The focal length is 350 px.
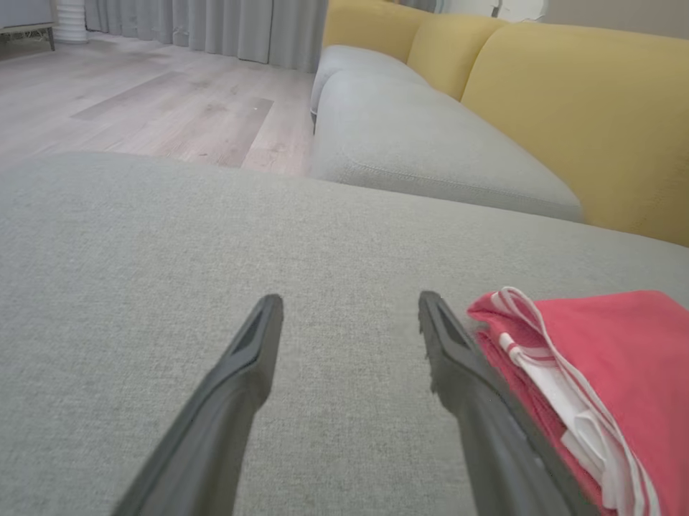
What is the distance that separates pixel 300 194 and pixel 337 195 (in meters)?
0.045

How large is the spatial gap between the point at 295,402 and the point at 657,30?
4.866ft

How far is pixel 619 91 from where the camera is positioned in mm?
758

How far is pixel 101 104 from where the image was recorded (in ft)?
5.255

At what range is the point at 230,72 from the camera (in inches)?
108.53

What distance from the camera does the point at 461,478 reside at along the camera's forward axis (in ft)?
0.560

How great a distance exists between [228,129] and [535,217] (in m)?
1.521

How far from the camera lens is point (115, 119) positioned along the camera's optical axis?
4.902 ft

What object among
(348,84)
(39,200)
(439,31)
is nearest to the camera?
(39,200)

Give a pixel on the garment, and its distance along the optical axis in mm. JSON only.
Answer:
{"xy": [642, 388], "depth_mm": 196}

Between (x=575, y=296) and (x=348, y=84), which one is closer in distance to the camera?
(x=575, y=296)

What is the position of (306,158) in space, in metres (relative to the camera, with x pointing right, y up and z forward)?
(-0.164, 0.430, 1.535)

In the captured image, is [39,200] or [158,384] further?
[39,200]

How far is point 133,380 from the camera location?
0.601 feet

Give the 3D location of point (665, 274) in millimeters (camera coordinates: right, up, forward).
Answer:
(392, -19, 411)

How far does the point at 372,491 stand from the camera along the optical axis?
0.164 meters

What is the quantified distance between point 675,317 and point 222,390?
32.7 centimetres

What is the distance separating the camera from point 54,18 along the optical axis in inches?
89.73
